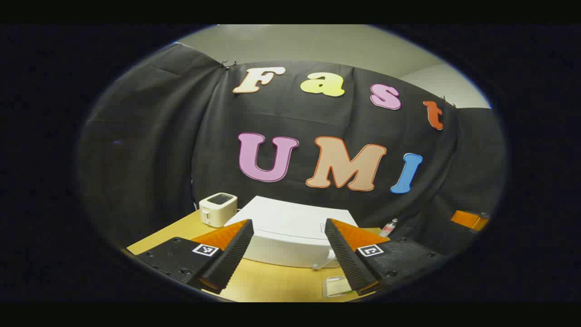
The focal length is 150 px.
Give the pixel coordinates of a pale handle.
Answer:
[328,260]

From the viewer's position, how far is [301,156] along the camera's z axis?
0.684 meters

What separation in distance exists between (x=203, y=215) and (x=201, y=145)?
46.8cm

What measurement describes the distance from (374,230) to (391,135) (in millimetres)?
589

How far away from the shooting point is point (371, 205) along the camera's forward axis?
25.65 inches

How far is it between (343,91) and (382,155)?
417 mm

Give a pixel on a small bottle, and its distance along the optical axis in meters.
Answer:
(389, 227), 0.519 meters

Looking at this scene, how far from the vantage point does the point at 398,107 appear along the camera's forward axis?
52.1 centimetres

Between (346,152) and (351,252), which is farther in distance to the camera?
(346,152)

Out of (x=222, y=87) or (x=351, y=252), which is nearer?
(x=351, y=252)

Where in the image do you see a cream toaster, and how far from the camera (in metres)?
(218, 209), 0.550 metres

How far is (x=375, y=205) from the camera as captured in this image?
648mm

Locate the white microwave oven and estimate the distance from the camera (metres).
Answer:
(290, 234), 0.390 metres

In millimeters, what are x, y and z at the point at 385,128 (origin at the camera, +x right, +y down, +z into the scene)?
(461, -211, 576)

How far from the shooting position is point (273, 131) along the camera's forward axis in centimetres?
69.9

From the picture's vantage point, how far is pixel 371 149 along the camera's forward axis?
2.022 ft

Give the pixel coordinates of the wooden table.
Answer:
[268, 283]

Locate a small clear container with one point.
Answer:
[337,286]

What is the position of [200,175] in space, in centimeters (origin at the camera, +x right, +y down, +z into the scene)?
(-54.2, 6.0, 75.7)

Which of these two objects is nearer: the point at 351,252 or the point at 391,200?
the point at 351,252

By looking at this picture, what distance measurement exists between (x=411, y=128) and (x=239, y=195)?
3.281ft

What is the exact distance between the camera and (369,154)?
2.042 feet

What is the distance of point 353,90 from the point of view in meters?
0.607
